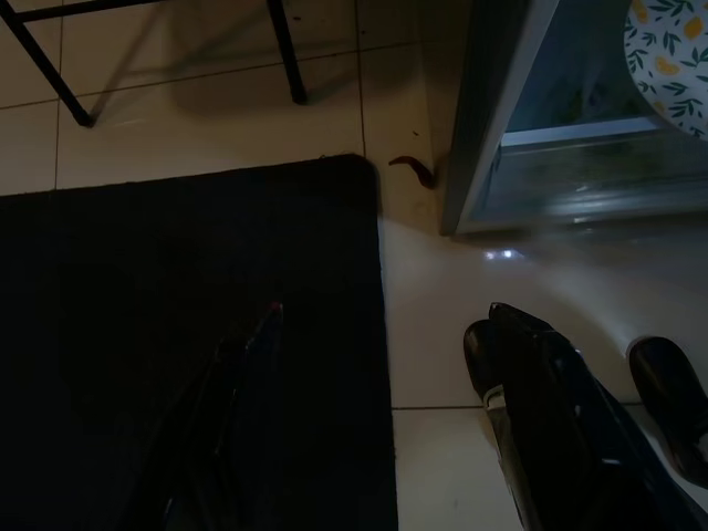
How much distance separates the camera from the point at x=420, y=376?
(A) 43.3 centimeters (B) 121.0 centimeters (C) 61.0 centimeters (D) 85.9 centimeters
(C) 61.0 centimeters
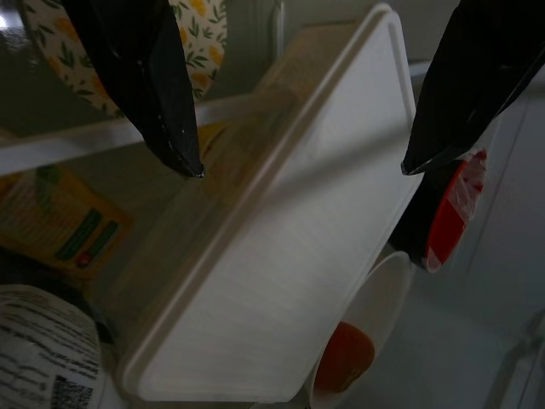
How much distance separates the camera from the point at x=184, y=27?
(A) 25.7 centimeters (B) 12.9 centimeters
(A) 25.7 centimeters
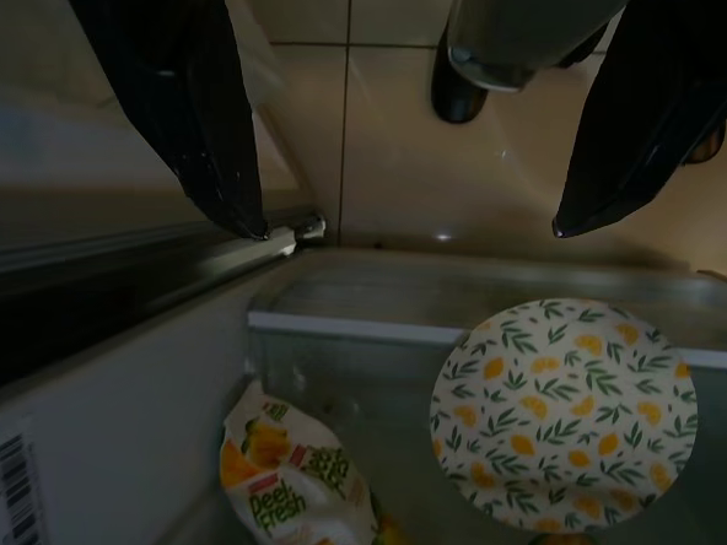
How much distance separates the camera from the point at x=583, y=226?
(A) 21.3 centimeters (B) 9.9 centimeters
(B) 9.9 centimeters
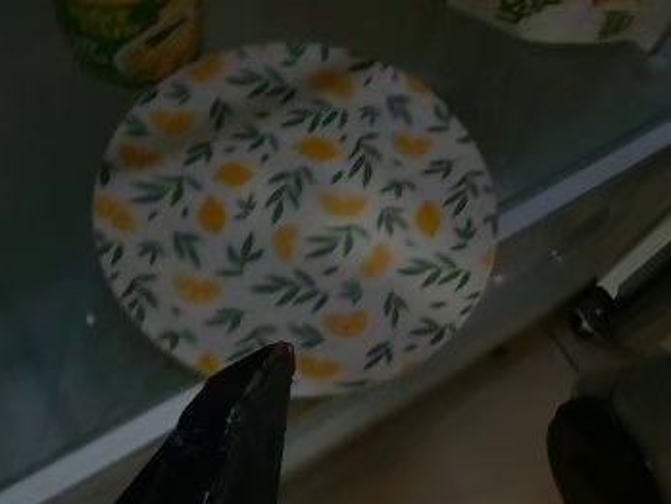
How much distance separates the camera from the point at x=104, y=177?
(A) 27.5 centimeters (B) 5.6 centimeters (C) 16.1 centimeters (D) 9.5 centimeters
(A) 27.5 centimeters
